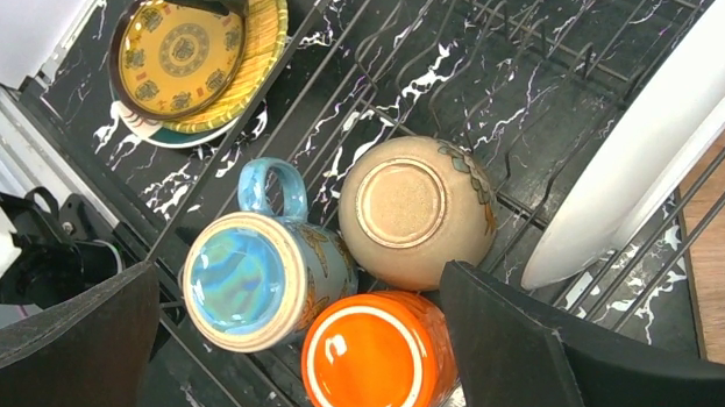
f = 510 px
If this image loads line by line from the bottom up, which of the orange mug seen at (377, 357) or the blue mug seen at (271, 264) appears on screen first? Answer in JSON. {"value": "the orange mug"}
Someone directly in front of the camera, looking back at it, wants to face the rack seen at (534, 21). Should they turn left or right? Answer in JSON. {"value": "left"}
Scrolling through this picture from its lower end, which of the blue mug seen at (271, 264) or the orange mug seen at (377, 357) do you come across first? Answer in JSON. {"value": "the orange mug"}
